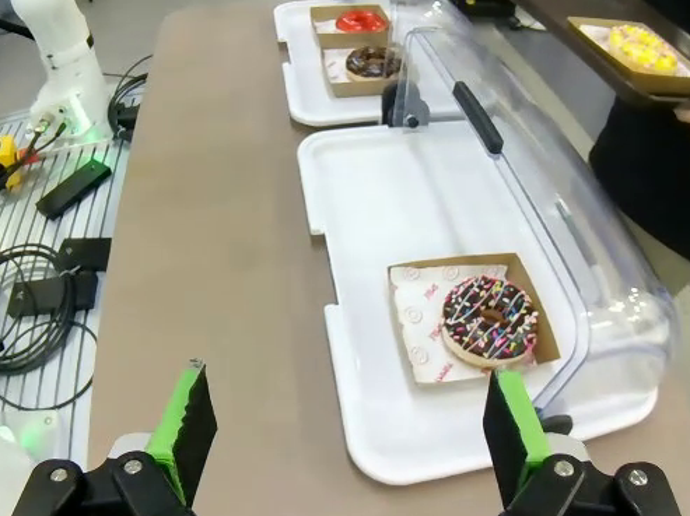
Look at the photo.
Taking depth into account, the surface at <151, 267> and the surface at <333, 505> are 329 millimeters apart.
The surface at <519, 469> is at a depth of 108 millimeters.
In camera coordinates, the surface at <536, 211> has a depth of 339 millimeters.
